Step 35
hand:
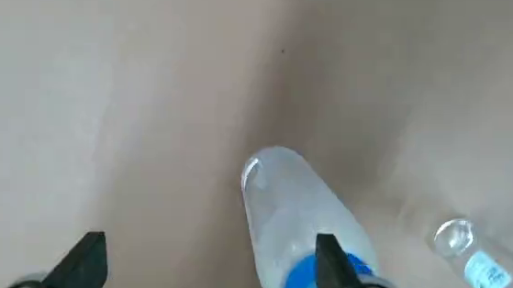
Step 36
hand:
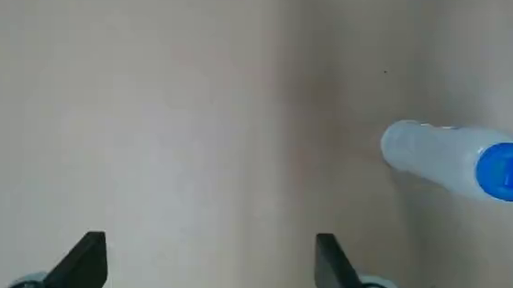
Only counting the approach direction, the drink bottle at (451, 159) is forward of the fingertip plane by 27.8 centimetres.
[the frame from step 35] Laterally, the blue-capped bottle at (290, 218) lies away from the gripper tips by 4.6 centimetres right.
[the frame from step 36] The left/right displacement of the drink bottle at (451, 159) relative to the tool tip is 27.0 centimetres right.
